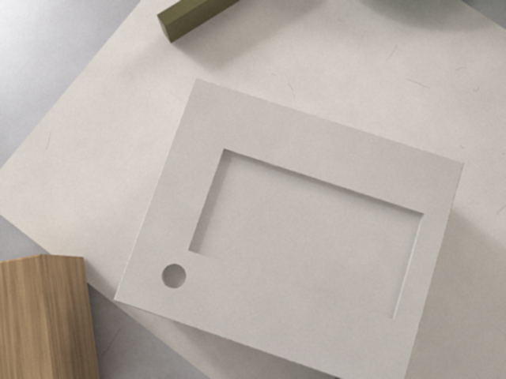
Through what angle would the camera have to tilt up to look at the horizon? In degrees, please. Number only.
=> 81
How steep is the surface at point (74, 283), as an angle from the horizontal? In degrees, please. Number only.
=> 90
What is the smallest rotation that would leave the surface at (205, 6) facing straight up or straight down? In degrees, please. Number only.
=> 89
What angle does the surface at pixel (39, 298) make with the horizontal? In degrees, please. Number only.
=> 1
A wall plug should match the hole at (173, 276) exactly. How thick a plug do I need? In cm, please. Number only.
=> 1.2
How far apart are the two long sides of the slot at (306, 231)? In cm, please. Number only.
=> 5.3
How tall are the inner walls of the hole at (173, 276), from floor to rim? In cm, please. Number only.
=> 0.5
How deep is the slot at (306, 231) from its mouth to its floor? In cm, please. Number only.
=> 0.3
